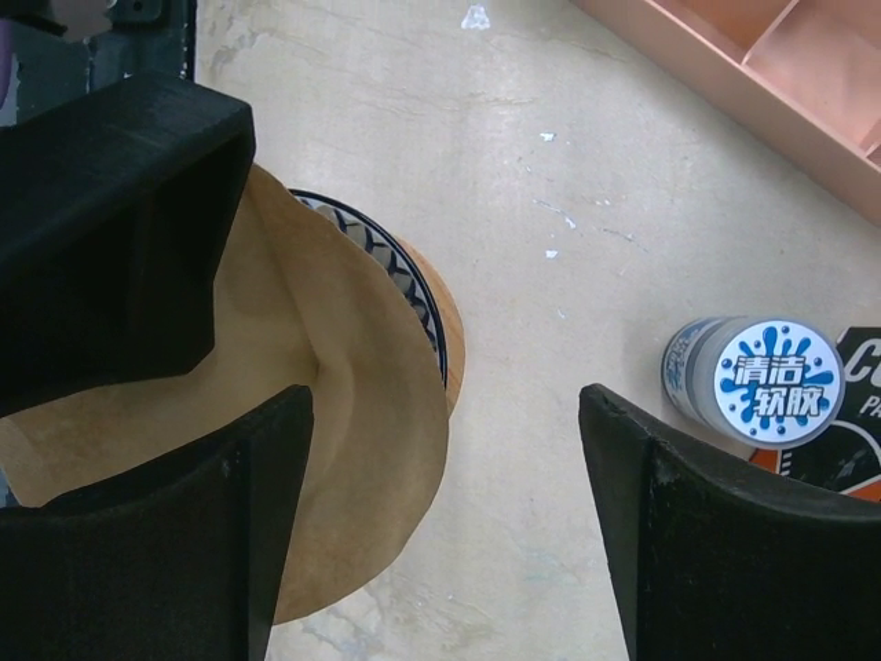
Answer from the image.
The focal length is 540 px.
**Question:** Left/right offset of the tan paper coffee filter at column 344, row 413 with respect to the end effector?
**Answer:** 25 millimeters left

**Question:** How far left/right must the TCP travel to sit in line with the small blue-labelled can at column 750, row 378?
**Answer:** 146 millimeters right

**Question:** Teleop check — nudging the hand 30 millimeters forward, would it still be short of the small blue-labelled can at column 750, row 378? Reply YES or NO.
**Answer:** YES

